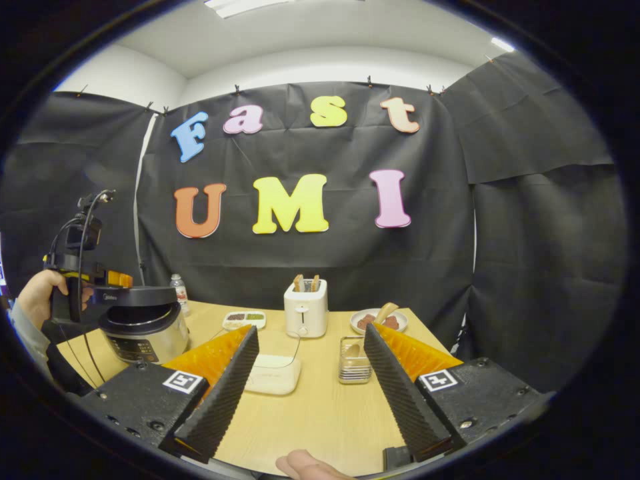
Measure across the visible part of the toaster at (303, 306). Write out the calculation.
Physical size ≈ 13.3 cm
Opposite edges: (284, 306), (327, 306)
Size in the image = 327 − 284 = 43 px
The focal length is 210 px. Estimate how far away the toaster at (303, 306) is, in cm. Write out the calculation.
Depth = focal length × physical size / size in the image = 210 × 13.3 / 43 = 65.0 cm
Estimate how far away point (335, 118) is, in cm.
97.2
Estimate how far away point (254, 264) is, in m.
0.984
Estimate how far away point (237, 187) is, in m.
0.997
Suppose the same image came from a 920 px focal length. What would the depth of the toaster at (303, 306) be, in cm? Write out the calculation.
Depth = focal length × physical size / size in the image = 920 × 13.3 / 43 = 284.6 cm
